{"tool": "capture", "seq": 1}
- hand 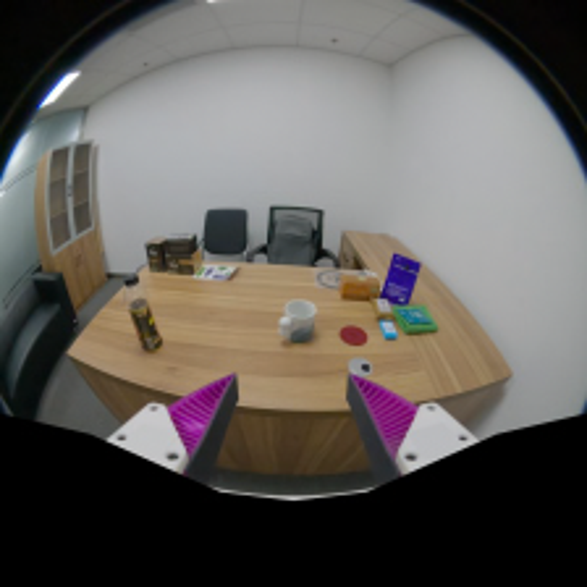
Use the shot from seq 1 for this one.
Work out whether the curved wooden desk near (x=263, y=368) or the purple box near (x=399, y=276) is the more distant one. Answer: The purple box.
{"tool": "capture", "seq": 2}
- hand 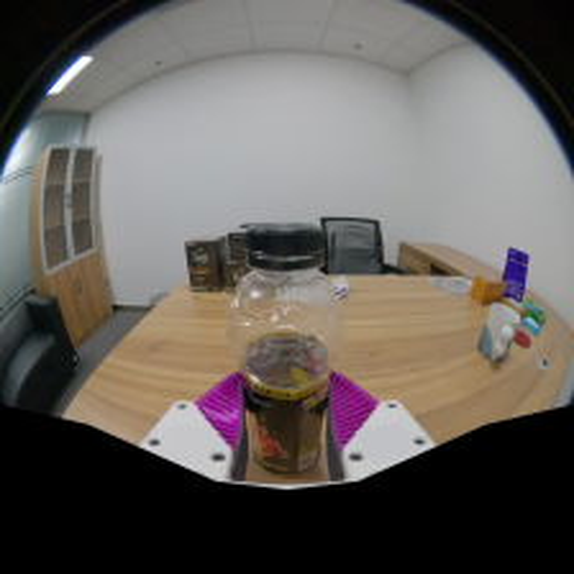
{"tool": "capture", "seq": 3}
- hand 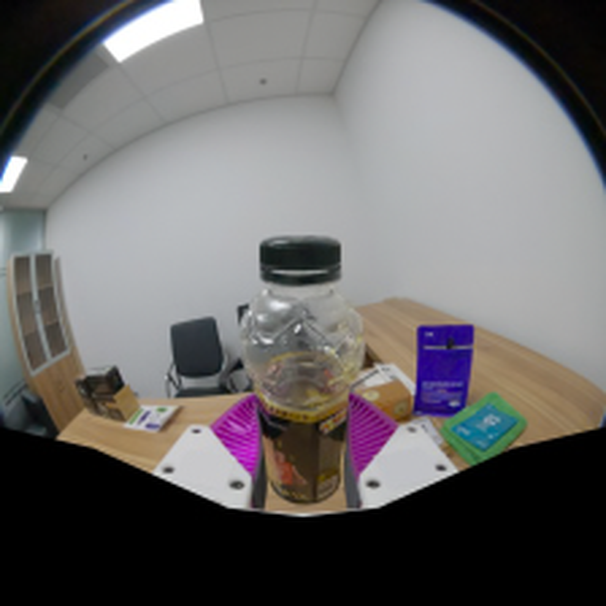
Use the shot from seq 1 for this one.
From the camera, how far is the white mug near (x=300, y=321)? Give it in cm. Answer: 61.6 cm.
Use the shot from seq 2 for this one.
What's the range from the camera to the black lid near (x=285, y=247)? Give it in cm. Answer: 9.2 cm.
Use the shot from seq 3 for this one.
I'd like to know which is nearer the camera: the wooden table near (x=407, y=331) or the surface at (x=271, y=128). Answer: The wooden table near (x=407, y=331).
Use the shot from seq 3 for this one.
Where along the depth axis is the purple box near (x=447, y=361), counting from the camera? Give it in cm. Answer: 39.4 cm.
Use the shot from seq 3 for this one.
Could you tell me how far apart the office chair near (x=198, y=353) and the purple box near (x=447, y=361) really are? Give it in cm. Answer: 145.6 cm.
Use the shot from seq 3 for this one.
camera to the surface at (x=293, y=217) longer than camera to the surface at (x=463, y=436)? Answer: Yep.
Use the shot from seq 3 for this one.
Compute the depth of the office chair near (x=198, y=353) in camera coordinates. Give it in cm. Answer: 144.1 cm.
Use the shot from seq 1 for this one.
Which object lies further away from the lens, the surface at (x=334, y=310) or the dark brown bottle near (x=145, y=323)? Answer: The surface at (x=334, y=310).
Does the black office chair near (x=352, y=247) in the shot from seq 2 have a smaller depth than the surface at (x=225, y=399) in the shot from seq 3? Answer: Nope.
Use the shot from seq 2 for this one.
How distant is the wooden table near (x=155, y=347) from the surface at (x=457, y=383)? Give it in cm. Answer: 54.0 cm.
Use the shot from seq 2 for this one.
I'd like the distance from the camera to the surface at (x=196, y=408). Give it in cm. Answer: 8.9 cm.
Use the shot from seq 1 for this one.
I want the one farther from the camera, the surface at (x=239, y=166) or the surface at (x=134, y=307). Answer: The surface at (x=239, y=166).
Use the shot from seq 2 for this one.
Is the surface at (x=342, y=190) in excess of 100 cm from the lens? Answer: Yep.
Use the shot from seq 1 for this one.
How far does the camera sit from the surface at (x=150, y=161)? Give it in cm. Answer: 160.7 cm.
